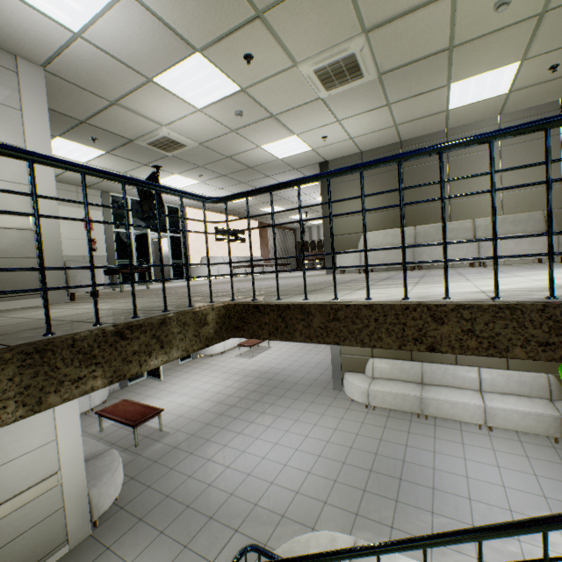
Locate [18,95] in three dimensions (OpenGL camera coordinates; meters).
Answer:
(-3.46, 2.45, -3.71)

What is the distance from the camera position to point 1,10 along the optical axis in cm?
306

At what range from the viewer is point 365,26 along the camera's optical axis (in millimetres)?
3609

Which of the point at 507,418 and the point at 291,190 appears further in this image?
the point at 291,190

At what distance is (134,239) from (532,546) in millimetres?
12099

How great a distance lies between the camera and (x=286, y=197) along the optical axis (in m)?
12.0

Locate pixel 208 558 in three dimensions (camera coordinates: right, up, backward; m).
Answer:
(-0.96, -3.69, -3.73)

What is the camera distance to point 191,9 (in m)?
3.21

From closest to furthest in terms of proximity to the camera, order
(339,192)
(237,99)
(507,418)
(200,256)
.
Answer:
(237,99)
(507,418)
(339,192)
(200,256)

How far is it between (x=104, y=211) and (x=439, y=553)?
11522 millimetres

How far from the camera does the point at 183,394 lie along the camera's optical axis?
8.92 meters

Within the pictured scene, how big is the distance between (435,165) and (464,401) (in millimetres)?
5512

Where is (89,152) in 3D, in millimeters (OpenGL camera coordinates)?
(-4486, 3008, -6570)

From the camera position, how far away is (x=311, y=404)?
25.3 ft

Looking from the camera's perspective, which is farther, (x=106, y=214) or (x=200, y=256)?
(x=200, y=256)

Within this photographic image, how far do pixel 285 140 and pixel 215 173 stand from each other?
9.20ft

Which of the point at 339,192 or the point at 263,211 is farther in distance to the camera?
the point at 263,211

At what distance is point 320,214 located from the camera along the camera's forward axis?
16656 mm

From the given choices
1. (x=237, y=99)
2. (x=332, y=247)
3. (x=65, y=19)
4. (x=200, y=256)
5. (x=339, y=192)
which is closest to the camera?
(x=332, y=247)

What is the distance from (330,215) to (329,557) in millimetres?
2554

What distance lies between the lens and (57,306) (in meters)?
3.50

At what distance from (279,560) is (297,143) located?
728 centimetres

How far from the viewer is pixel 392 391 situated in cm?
691
